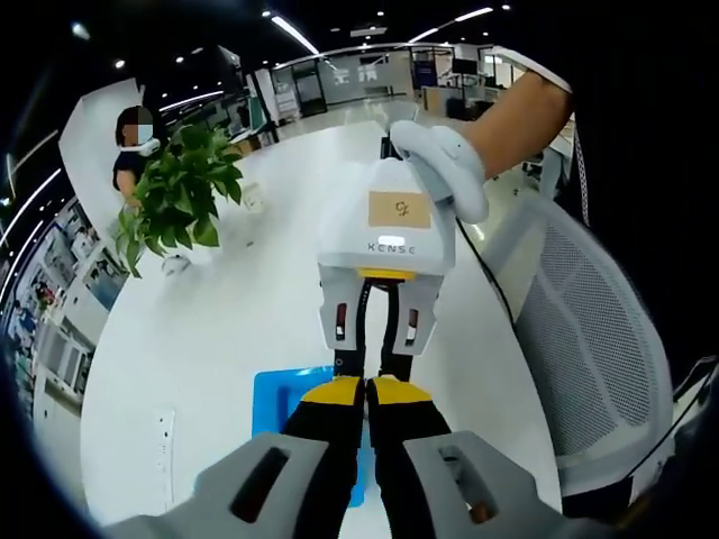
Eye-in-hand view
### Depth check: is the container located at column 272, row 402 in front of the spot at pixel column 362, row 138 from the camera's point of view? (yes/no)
Yes.

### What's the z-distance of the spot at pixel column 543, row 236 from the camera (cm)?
Close to 28 cm.

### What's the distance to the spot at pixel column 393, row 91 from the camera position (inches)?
Around 173 in.

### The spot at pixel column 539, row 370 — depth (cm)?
Approximately 28 cm.

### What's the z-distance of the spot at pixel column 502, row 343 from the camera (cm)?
About 28 cm.

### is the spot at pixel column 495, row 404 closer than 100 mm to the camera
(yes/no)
No.

